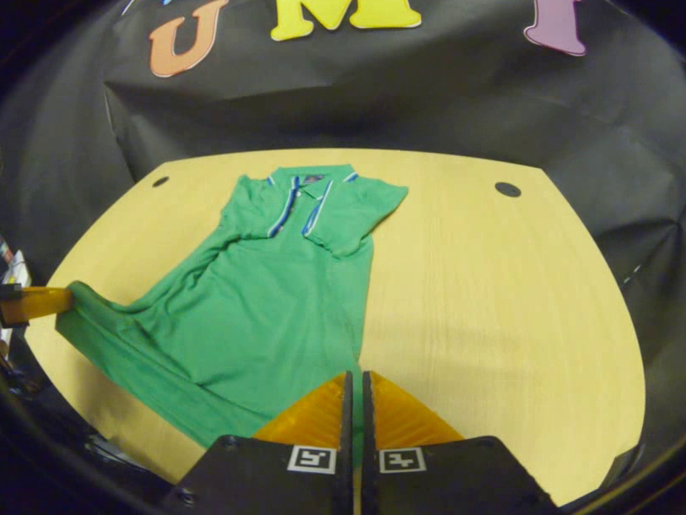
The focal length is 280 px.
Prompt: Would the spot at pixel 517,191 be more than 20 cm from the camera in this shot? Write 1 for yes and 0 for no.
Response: 1

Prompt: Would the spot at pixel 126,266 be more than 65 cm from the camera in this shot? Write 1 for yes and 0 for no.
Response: 0

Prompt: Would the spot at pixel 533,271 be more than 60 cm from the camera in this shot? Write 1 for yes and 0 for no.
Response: 0

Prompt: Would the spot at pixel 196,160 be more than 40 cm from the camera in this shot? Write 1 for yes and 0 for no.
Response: 1

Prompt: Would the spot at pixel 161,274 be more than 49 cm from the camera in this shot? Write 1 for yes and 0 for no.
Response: 0

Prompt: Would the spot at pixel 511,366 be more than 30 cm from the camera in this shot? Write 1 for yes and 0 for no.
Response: 0

